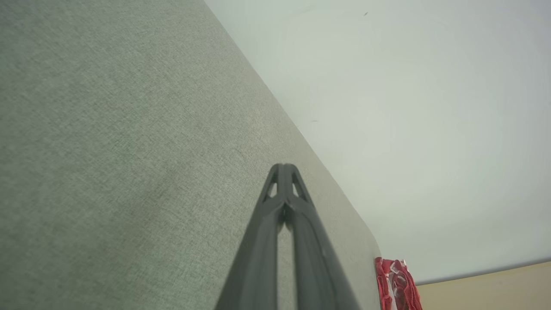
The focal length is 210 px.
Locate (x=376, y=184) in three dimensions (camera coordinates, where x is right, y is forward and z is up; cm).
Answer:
(38.3, 79.5, -7.8)

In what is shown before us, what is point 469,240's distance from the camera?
36.87 inches

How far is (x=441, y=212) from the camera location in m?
0.847

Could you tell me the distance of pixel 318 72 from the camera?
0.571 m

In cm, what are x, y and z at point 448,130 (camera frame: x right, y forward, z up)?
(53.8, 63.1, 10.5)

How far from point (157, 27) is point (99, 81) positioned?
0.110 m

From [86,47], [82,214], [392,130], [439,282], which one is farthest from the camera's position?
[439,282]

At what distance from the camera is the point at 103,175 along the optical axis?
0.128 m

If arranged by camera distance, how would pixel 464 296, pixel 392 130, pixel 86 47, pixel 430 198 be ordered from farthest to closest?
pixel 464 296 > pixel 430 198 > pixel 392 130 > pixel 86 47

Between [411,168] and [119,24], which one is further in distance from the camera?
[411,168]

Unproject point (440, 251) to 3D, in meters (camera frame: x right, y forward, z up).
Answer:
(0.825, 1.008, -0.441)

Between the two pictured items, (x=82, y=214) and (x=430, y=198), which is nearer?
(x=82, y=214)

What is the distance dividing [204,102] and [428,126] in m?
0.689

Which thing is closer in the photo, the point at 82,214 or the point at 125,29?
the point at 82,214

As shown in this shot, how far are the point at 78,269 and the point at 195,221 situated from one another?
75 millimetres

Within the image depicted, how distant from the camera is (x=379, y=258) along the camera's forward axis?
54.7 cm

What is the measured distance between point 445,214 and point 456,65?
0.624 metres

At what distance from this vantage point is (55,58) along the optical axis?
125 millimetres

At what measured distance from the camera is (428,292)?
1.152m

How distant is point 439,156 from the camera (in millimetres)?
691

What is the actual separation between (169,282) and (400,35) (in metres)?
0.659

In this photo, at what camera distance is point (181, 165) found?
17.4 centimetres

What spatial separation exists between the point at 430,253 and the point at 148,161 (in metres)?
1.333
